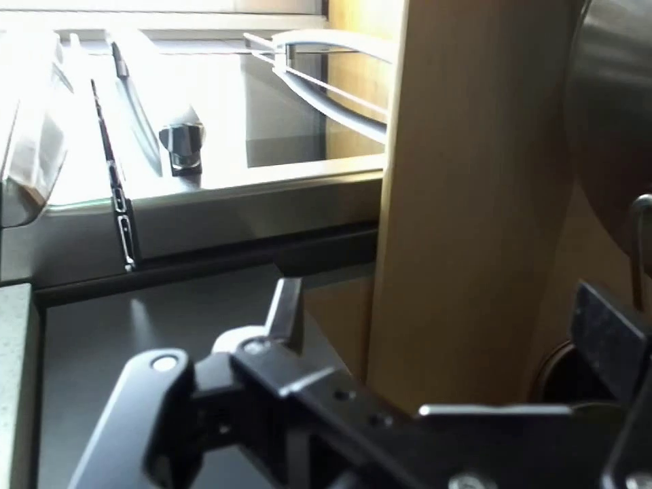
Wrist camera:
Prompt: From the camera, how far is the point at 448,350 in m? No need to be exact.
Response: 0.46 metres.

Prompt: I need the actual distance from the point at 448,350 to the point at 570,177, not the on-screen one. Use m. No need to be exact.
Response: 0.19 metres.

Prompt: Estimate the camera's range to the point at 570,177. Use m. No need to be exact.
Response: 0.43 metres.

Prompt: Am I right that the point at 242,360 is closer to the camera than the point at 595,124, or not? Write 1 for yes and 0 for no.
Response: 1

